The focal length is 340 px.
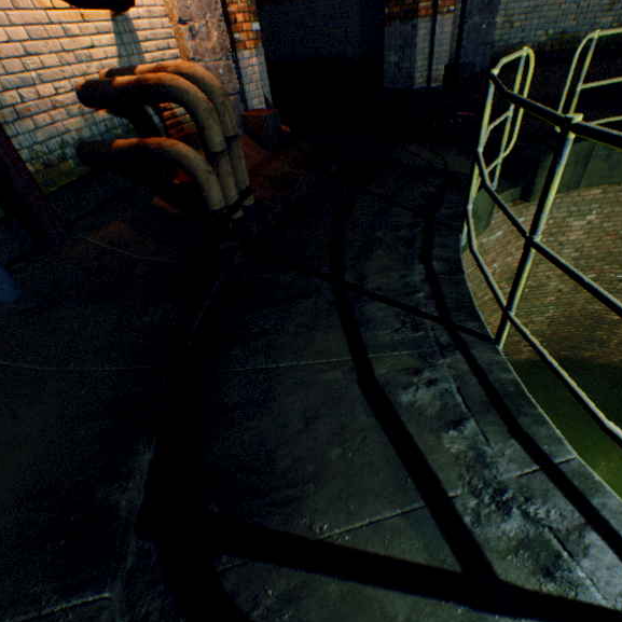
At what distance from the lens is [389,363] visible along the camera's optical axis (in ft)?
6.72

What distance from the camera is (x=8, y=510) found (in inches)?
59.1

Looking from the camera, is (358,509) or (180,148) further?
(180,148)

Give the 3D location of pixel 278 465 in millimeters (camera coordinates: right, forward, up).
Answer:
(-151, 1653, -743)

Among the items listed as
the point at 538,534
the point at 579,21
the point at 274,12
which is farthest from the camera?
the point at 274,12

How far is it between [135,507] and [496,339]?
2.09m

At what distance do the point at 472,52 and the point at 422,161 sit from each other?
327 cm

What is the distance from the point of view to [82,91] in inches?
126

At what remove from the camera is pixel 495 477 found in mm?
1482

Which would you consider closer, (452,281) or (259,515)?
(259,515)

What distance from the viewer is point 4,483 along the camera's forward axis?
1.59m

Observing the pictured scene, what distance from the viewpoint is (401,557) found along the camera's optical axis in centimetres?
130

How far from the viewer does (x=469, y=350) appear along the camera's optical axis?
2051mm

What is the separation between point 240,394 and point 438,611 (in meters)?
1.32

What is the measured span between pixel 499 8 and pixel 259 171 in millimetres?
6030

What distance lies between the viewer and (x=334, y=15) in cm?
861

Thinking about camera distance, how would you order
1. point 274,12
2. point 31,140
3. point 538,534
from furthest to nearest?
point 274,12 > point 31,140 > point 538,534

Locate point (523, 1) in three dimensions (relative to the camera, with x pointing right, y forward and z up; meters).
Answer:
(4.01, 6.42, 5.80)

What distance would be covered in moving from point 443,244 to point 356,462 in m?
2.15

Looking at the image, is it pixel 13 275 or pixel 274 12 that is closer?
pixel 13 275

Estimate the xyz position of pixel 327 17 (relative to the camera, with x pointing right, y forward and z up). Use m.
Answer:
(0.44, 8.84, 7.41)

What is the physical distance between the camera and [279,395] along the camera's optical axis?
1.97m

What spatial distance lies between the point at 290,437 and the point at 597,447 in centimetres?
1159
